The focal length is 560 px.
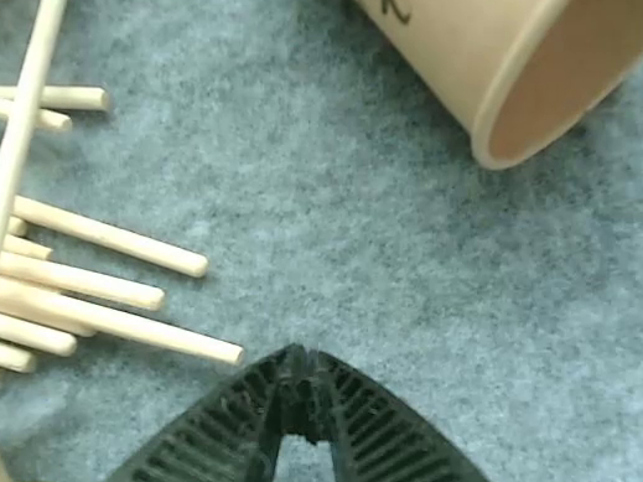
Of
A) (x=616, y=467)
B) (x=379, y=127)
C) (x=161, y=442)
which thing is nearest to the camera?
(x=161, y=442)

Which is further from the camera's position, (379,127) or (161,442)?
(379,127)

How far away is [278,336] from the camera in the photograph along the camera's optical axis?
5.55 inches

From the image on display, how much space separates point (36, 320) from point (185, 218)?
0.045 meters

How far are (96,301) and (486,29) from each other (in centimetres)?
11.5

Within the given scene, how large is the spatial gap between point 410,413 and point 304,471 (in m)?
0.046

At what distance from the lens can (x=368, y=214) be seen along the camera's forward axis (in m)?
0.144

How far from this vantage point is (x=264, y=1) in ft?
0.523

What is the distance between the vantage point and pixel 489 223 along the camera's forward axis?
0.139 meters

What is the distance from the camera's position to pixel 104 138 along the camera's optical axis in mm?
158

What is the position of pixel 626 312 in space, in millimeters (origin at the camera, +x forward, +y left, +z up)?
(130, -72, -17)

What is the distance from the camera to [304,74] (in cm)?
15.4

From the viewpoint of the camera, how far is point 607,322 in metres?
0.130

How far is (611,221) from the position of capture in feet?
0.441

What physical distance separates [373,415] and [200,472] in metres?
0.032

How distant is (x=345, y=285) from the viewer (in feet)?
0.463

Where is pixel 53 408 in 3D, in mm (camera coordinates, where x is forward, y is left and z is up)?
(146, 69, -43)

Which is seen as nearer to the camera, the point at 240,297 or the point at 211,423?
the point at 211,423

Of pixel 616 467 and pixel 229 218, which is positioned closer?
pixel 616 467

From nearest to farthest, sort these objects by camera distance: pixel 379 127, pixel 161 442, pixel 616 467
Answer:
pixel 161 442 → pixel 616 467 → pixel 379 127

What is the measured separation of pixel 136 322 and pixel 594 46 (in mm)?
129

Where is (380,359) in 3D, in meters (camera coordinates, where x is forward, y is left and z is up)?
(0.136, -0.015, -0.029)
